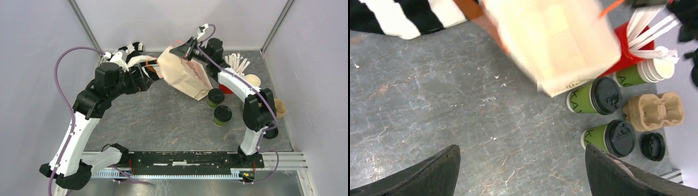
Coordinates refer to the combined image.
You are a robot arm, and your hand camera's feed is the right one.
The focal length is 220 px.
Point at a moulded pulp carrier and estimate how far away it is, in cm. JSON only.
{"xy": [654, 111], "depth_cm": 66.1}
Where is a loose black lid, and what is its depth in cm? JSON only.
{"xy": [654, 147], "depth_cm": 70.8}
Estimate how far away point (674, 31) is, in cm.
74.1
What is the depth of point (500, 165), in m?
0.492
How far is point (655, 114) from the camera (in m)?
0.659
